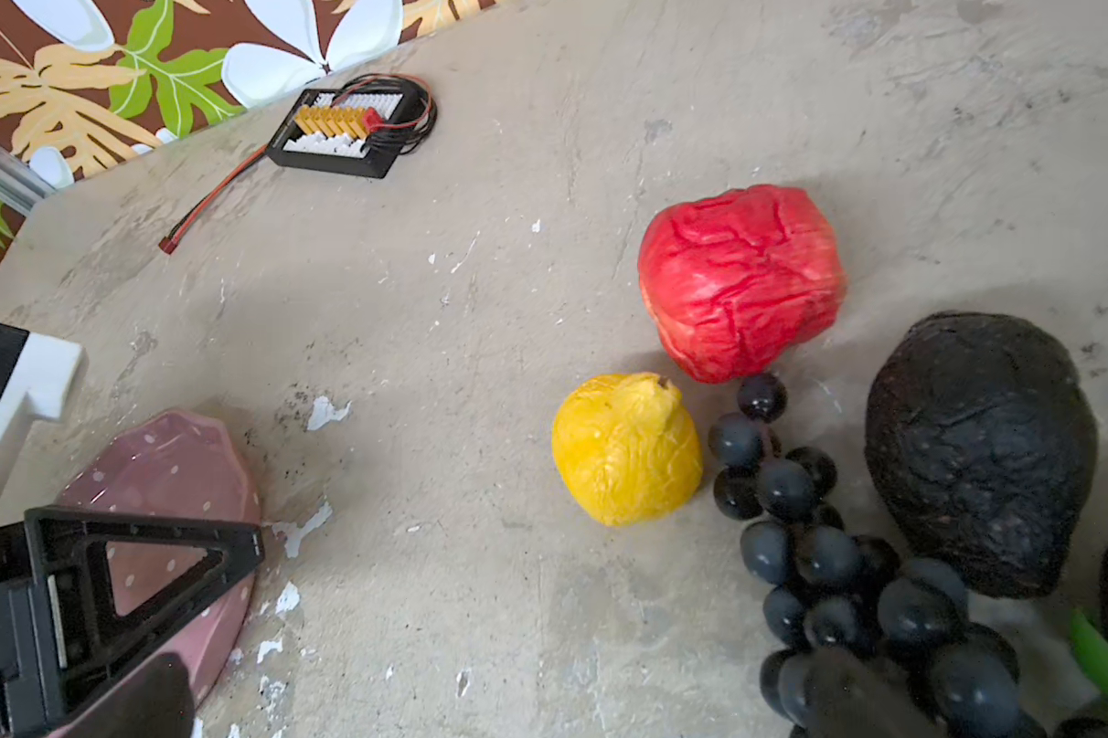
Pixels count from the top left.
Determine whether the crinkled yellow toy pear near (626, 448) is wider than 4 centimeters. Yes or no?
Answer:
Yes.
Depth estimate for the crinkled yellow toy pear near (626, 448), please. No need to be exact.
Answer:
~0.22 meters.
